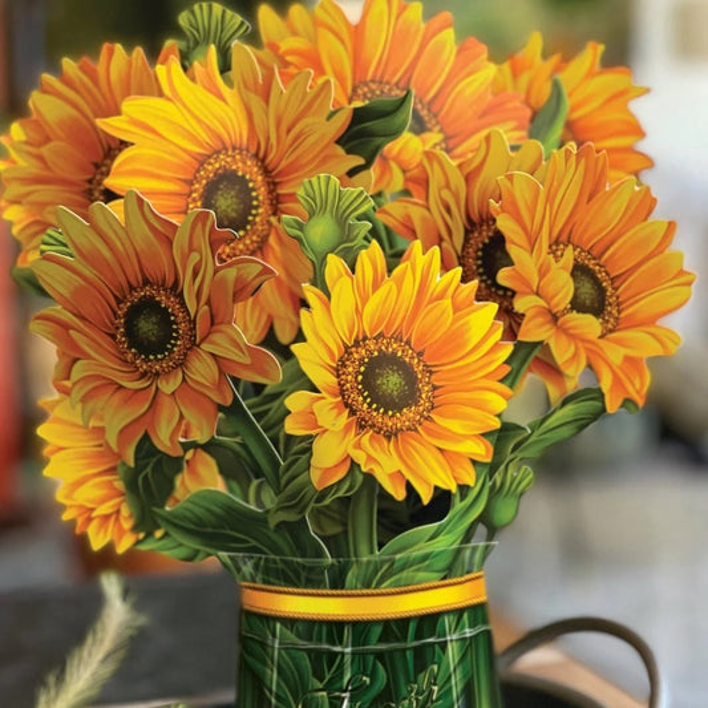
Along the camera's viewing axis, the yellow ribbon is 56.6 centimetres out.
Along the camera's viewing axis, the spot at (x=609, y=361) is 57.9 centimetres out.
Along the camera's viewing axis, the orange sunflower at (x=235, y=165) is 56.8 centimetres out.
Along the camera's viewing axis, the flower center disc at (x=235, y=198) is 56.8 centimetres out.
